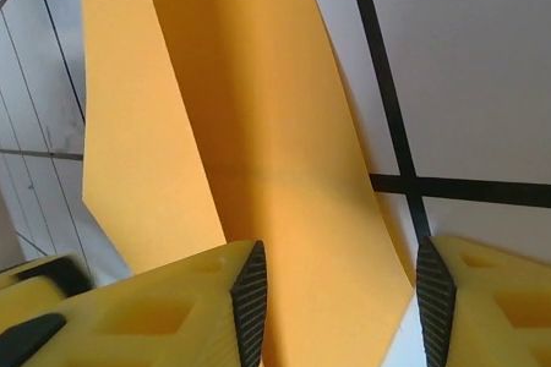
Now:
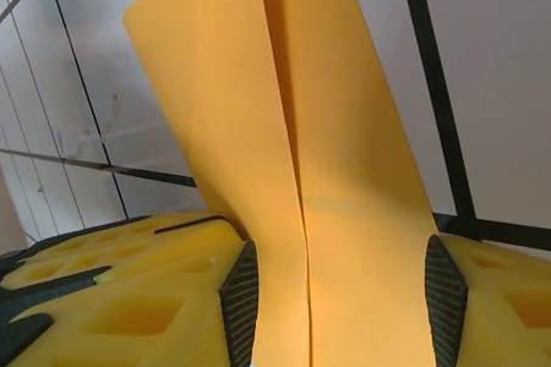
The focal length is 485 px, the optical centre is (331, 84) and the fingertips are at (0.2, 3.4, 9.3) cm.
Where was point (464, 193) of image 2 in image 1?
[406, 155]
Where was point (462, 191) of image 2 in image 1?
[404, 153]
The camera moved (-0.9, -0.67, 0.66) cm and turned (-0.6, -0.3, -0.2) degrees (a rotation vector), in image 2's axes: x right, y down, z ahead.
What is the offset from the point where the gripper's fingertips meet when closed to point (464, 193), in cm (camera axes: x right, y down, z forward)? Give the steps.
Same point in image 1: (406, 155)
Lens distortion: small
Without the rotation = (406, 155) rotated by (0.6, 0.3, 0.2) degrees = (408, 150)
Parallax in x = 408 - 464 = -56 px
Pixels from centre = 408 - 331 = 77 px
Depth = (focal length * move right - pixels from centre * move ahead) / parallax = (485 * (-0.9) - 77 * 0.66) / (-56) = (-436.5 - 50.82) / (-56) = -487.32 / (-56) = 8.7 cm
Right of the camera = (x - centre x) * depth / focal length = (464 - 331) * 8.7 / 485 = 2.4 cm
Down from the camera = (y - centre y) * depth / focal length = (193 - 84) * 8.7 / 485 = 2.0 cm
Offset = (right, down, depth) - fingertips = (2.4, 2.0, 8.7) - (0.2, 3.4, 9.3) = (2.2, -1.4, -0.6) cm
If I closed now, would that point be between the fingertips? maybe
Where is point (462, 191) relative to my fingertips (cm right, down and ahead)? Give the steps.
Same point in image 1: (404, 153)
Lens distortion: small
Without the rotation = (404, 153) rotated by (0.6, 0.3, 0.2) degrees = (406, 148)
Parallax in x = 406 - 462 = -56 px
Pixels from centre = 406 - 331 = 75 px
Depth = (focal length * move right - pixels from centre * move ahead) / parallax = (485 * (-0.9) - 75 * 0.66) / (-56) = (-436.5 - 49.5) / (-56) = -486 / (-56) = 8.7 cm
Right of the camera = (x - centre x) * depth / focal length = (462 - 331) * 8.7 / 485 = 2.3 cm
Down from the camera = (y - centre y) * depth / focal length = (191 - 84) * 8.7 / 485 = 1.9 cm
Offset = (right, down, depth) - fingertips = (2.3, 1.9, 8.7) - (0.2, 3.4, 9.3) = (2.1, -1.5, -0.6) cm
If I closed now, would that point be between the fingertips? maybe
